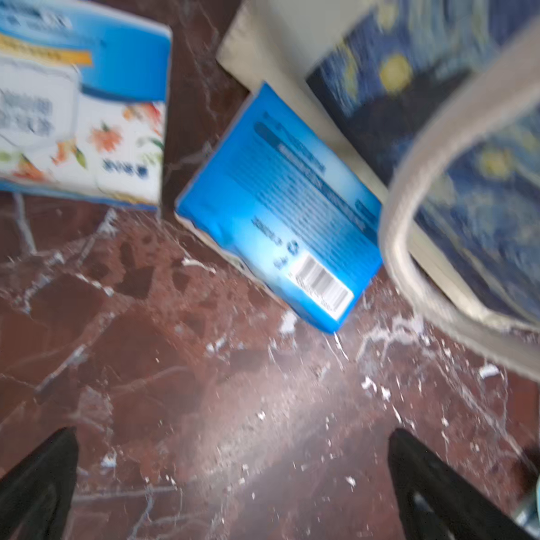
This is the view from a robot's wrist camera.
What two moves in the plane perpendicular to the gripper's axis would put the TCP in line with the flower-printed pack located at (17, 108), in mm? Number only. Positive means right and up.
[-106, 87]
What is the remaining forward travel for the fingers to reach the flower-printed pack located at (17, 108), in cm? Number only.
10.4
